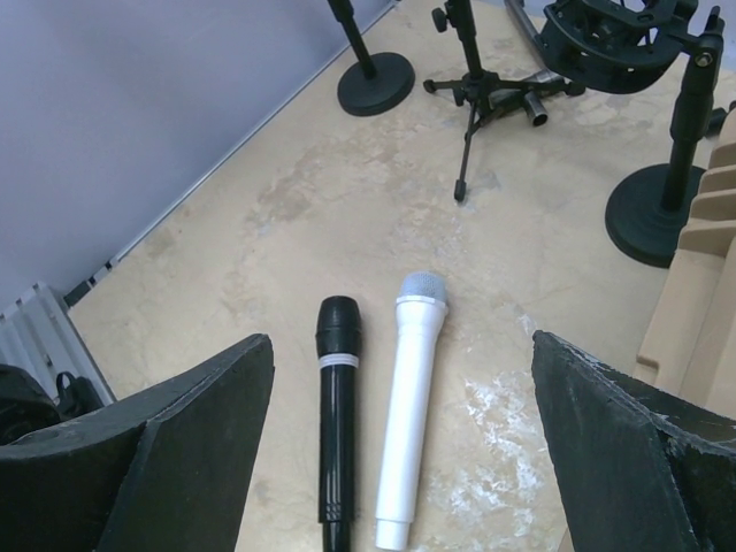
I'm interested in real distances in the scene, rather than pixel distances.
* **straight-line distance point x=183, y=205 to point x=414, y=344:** 0.433 meters.
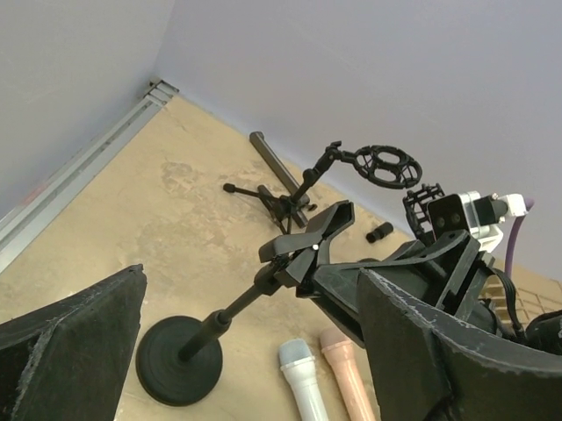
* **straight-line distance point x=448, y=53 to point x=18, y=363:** 0.725 meters.
